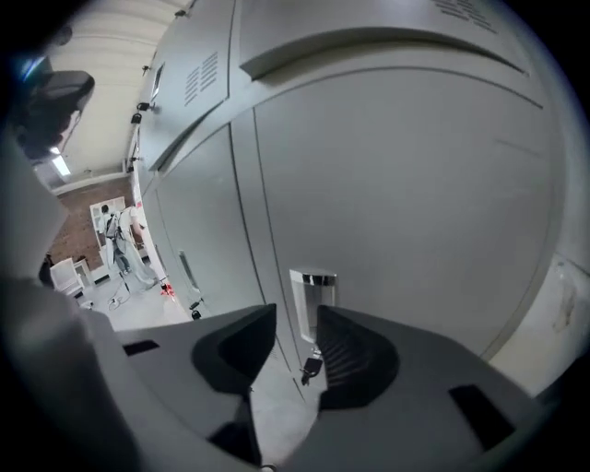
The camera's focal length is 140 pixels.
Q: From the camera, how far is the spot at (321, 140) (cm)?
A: 8.1
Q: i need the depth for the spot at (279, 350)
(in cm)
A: 20.1
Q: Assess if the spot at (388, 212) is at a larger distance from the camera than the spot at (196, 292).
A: No
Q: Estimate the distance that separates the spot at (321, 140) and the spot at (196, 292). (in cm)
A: 38.3
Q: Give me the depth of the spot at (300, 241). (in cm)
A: 11.3
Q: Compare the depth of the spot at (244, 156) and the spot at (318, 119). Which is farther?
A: spot at (244, 156)
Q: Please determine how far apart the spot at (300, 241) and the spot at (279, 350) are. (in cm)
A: 21.5
